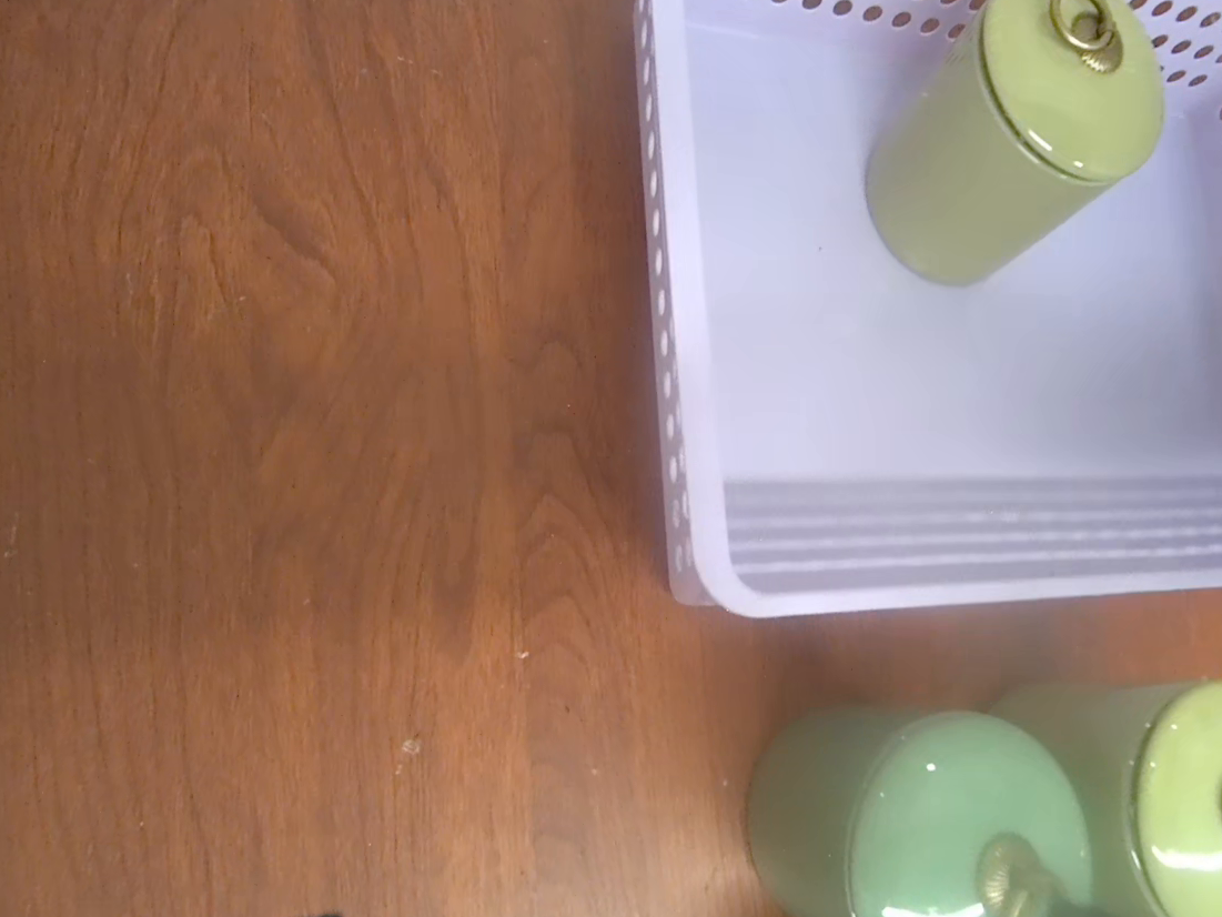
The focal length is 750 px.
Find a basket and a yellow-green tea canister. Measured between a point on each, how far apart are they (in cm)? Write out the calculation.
Basket: pixel (1179, 410), depth ≈ 36.9 cm
Yellow-green tea canister: pixel (1031, 123), depth ≈ 26.0 cm
Difference across the image ≈ 14.5 cm
Depth difference = 36.9 - 26.0 = 10.9 cm
Total distance = √(difference across the image² + depth difference²) = √(14.5² + 10.9²) = 18.1 cm
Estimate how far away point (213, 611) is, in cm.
23.6
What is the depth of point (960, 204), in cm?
29.6
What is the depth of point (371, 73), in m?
0.280
